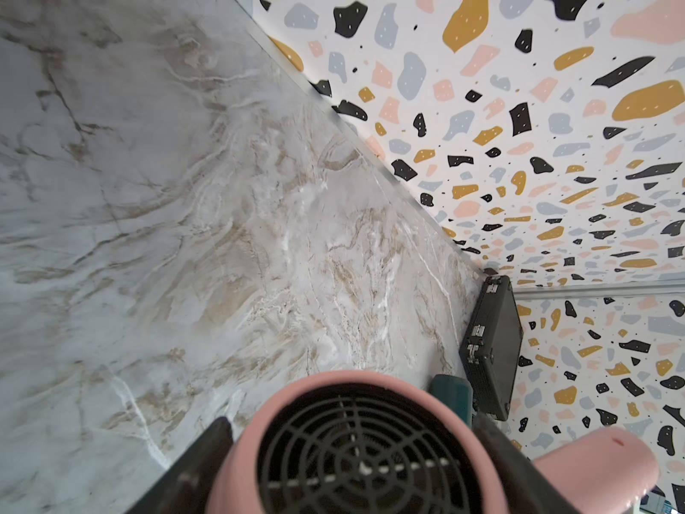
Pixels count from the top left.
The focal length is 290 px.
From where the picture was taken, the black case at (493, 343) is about 61.4 centimetres away.
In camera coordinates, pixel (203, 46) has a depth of 28.6 centimetres.
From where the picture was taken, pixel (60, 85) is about 21.0 centimetres away.
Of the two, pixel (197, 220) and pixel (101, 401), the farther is pixel (197, 220).
